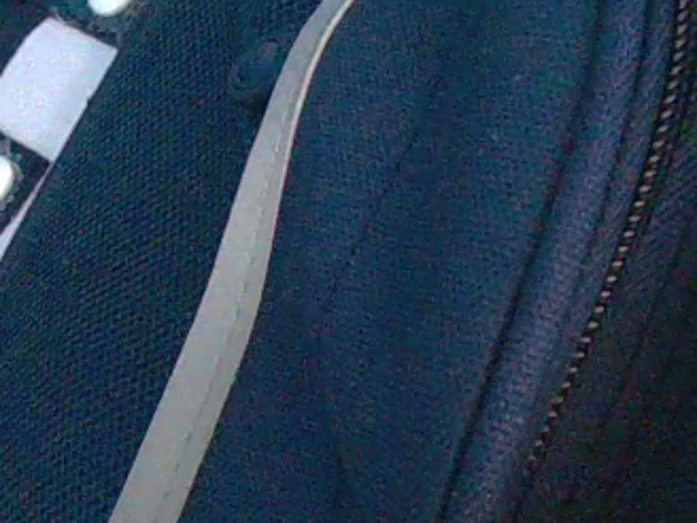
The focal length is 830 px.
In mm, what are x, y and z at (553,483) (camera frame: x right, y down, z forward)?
(22, 23, 84)

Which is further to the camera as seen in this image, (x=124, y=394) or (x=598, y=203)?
(x=124, y=394)

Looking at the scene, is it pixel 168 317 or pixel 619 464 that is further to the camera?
pixel 168 317

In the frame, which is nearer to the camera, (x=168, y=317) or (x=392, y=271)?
(x=392, y=271)

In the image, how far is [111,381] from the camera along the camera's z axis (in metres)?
0.117

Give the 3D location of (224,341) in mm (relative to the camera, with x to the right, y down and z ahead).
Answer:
(-16, 11, 110)

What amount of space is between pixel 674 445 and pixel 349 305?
4.0 cm

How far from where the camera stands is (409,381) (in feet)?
0.275

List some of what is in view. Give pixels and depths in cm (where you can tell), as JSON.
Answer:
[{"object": "zipper", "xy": [621, 262]}, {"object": "navy fabric", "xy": [270, 368], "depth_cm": 10.7}]

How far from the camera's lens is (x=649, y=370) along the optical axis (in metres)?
0.085

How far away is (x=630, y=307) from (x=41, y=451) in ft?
0.273

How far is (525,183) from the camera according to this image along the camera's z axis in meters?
0.079

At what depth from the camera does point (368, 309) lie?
92 millimetres

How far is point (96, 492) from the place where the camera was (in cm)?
11.3

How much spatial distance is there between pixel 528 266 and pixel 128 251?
6.7cm

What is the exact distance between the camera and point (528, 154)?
0.260ft

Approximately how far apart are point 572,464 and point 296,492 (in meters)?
0.037

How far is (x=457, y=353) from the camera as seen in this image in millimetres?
78
